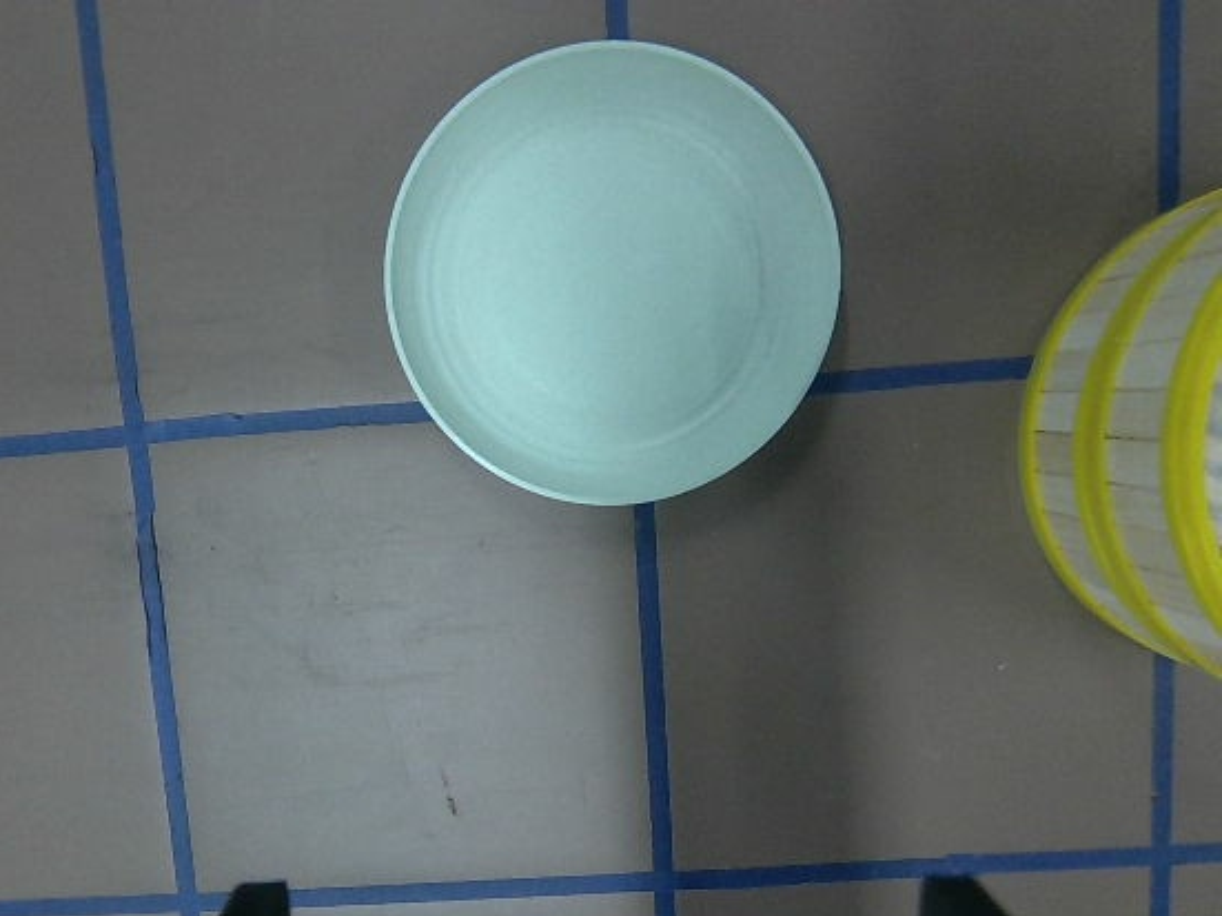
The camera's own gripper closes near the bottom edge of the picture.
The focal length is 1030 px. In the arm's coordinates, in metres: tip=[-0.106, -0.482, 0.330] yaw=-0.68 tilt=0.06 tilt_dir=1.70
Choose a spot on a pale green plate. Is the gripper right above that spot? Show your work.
Pale green plate: at (615, 271)
Spot straight below the gripper: (579, 604)
Error right in the image ≈ 0.019 m
Error up in the image ≈ 0.155 m
Image right, in the arm's axes = (cos(yaw), sin(yaw)) = (cos(-0.68), sin(-0.68)) = (0.778, -0.629)
Image up, in the arm's axes = (-sin(yaw), cos(yaw)) = (0.629, 0.778)
Move = error right × image right + error up × image up = 0.019 × (0.778, -0.629) + 0.155 × (0.629, 0.778) = (0.112, 0.109) m
New position = tip + move = (-0.106, -0.482) + (0.112, 0.109) = (0.006, -0.373) m
Distance to move = √(0.112² + 0.109²) = 0.156 m
Lined up (within 0.02 m)? 0.156 ≥ 0.02, so no
